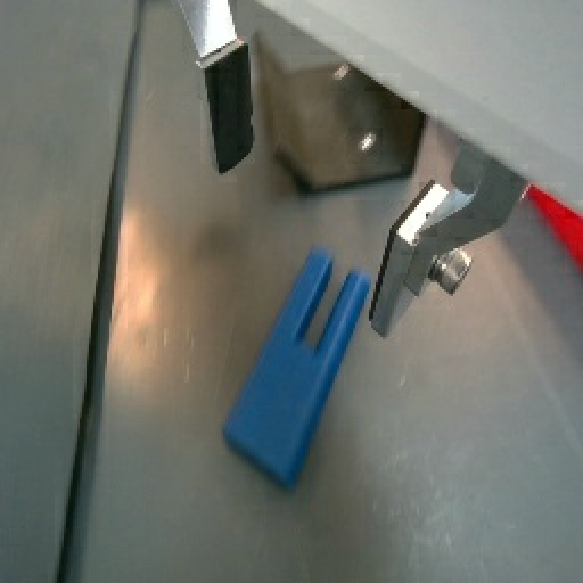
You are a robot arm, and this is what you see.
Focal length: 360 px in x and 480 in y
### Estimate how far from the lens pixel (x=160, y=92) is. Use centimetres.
32.9

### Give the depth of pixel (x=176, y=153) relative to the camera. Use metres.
0.289

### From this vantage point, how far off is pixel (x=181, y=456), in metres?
0.182

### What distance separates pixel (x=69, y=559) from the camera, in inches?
6.4

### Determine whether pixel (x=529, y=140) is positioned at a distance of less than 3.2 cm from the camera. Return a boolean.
False

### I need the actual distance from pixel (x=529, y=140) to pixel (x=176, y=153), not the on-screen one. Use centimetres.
27.4

